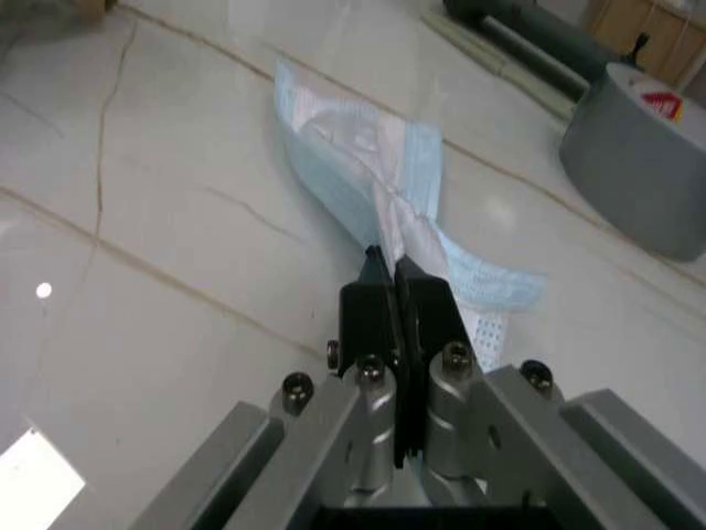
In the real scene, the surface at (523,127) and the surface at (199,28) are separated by 22.5 centimetres, point to point.
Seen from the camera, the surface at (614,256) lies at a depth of 19.7 centimetres.
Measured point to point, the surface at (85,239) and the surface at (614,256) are 24.5 centimetres apart.
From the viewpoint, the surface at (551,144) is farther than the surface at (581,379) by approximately 12.7 centimetres.
